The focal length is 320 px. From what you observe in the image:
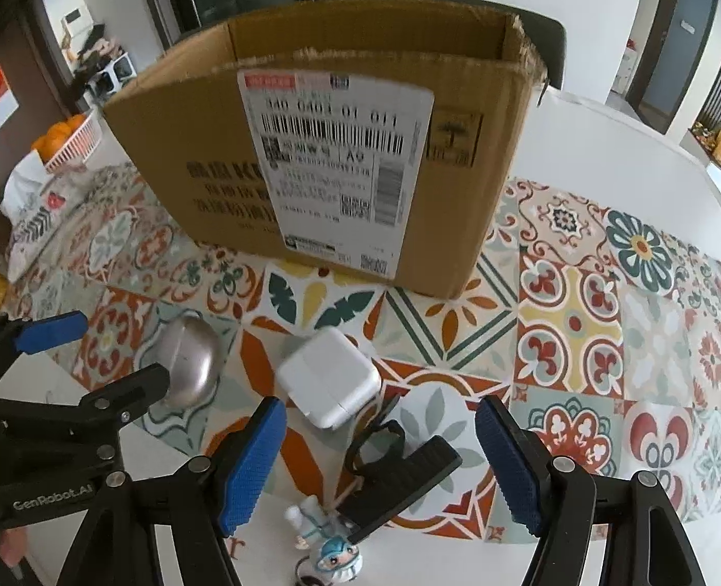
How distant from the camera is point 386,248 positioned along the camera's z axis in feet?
0.570

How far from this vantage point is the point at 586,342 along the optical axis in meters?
0.181

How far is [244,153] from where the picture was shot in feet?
0.444

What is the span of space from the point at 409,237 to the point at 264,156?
82mm

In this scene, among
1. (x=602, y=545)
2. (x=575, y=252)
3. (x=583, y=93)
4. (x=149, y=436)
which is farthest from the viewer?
(x=583, y=93)

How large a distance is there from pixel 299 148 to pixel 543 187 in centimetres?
24.3

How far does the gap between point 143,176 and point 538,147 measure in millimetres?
374

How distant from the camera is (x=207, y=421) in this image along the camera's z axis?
0.182m

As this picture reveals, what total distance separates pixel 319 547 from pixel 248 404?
10.0 cm

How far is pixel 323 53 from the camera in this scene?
8.4 cm

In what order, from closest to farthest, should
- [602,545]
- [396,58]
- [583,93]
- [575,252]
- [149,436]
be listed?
[396,58], [602,545], [149,436], [575,252], [583,93]

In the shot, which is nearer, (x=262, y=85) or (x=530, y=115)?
(x=262, y=85)

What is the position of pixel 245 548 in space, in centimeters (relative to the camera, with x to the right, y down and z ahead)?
(-7.5, 15.5, 14.0)

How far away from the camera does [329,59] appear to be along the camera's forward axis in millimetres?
84

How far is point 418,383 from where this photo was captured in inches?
7.20

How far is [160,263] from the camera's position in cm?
25.3

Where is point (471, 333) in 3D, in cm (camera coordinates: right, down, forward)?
(7.1, 2.5, 19.4)

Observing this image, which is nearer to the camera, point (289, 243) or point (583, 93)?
point (289, 243)

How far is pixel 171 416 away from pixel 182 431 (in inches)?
0.59

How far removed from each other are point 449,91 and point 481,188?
1.74 inches

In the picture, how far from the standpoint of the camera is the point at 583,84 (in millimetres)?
877

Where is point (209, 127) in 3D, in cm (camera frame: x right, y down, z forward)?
(-7.2, -7.9, 12.3)
